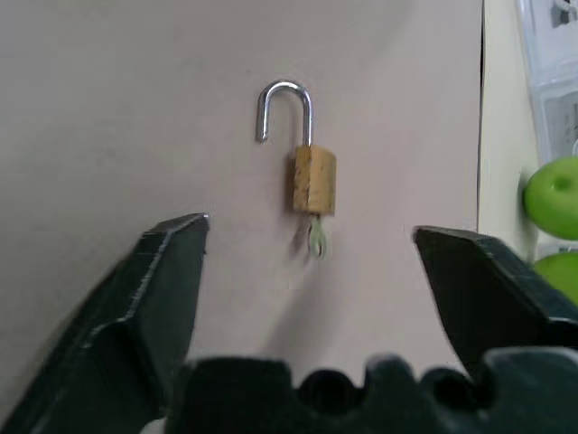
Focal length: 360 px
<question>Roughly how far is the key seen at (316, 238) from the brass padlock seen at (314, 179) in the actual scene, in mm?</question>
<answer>20</answer>
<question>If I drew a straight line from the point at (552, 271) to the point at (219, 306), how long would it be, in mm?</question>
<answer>297</answer>
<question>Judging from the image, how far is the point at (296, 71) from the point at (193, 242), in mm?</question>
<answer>72</answer>
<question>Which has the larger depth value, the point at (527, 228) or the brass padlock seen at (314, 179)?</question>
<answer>point at (527, 228)</answer>
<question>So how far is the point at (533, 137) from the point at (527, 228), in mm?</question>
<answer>99</answer>
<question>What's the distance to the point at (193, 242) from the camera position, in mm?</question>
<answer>86</answer>
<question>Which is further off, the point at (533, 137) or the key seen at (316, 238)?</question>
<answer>point at (533, 137)</answer>
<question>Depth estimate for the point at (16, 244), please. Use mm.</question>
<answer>67</answer>
